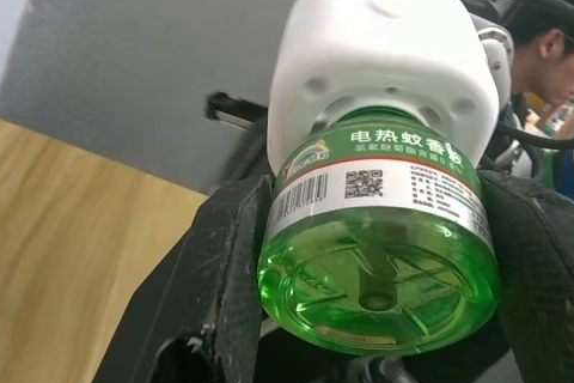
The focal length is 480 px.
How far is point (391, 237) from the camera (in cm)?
7.2
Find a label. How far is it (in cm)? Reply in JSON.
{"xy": [367, 162], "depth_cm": 7.8}
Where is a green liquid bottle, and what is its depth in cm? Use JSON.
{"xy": [378, 263], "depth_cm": 7.6}
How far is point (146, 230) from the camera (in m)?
0.461
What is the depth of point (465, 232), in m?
0.074
